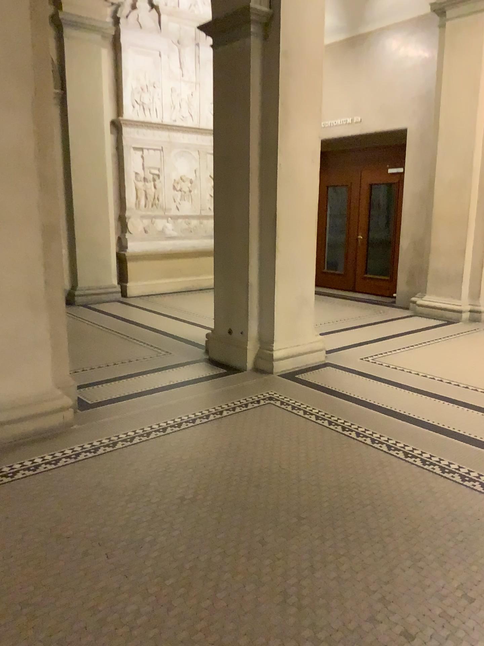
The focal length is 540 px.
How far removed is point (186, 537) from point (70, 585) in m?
0.54

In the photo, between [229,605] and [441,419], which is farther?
[441,419]

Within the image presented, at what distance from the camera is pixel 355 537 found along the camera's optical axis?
250 cm

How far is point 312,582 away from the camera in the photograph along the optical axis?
219 cm

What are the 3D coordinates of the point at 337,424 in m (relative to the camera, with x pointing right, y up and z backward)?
(0.69, -0.77, -3.82)

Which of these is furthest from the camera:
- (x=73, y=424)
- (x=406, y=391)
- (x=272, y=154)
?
(x=272, y=154)

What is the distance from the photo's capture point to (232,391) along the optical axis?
175 inches

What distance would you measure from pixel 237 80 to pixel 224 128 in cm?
42

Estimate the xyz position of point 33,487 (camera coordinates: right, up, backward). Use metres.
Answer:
(-1.13, -0.93, -2.92)

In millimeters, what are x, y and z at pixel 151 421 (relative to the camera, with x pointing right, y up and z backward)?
(-637, -749, -3812)

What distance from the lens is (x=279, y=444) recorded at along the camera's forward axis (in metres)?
3.51

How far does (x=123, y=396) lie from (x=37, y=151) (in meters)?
1.93

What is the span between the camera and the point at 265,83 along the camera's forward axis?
4.67 metres

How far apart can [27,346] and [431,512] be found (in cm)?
269

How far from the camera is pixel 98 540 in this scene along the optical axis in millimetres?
2461

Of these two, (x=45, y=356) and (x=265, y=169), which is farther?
(x=265, y=169)

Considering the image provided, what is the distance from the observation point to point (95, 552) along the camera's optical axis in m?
2.37

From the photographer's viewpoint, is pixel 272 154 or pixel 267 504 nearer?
pixel 267 504

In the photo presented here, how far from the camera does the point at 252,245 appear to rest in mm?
4906

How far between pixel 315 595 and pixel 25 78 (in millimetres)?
3350

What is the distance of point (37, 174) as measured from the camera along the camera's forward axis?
3.49m

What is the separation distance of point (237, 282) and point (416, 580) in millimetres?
3189

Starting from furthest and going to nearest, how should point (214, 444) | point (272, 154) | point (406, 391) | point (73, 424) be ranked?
point (272, 154) > point (406, 391) > point (73, 424) > point (214, 444)
